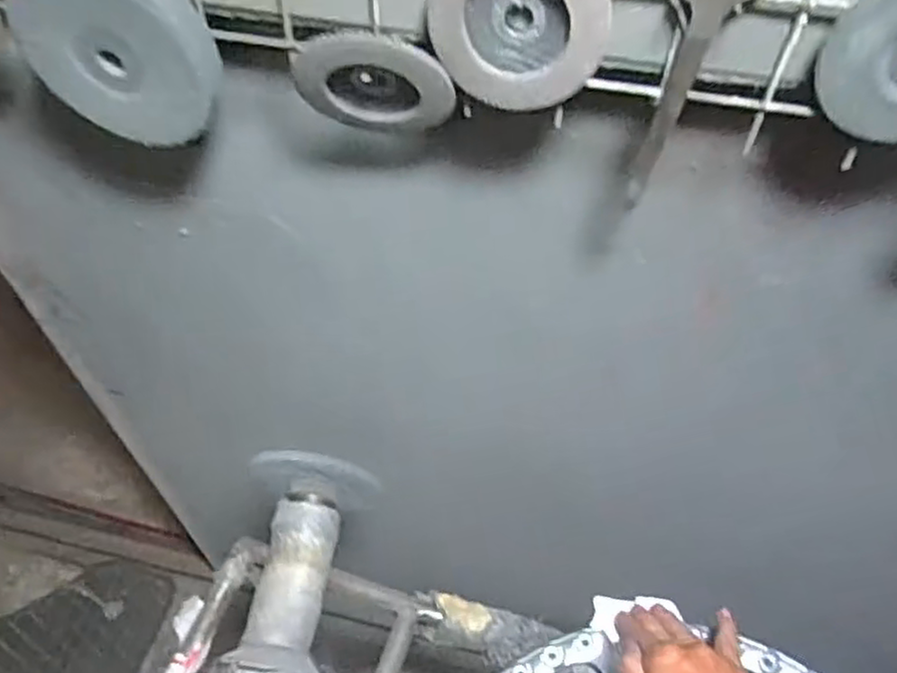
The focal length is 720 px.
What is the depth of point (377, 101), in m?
0.419
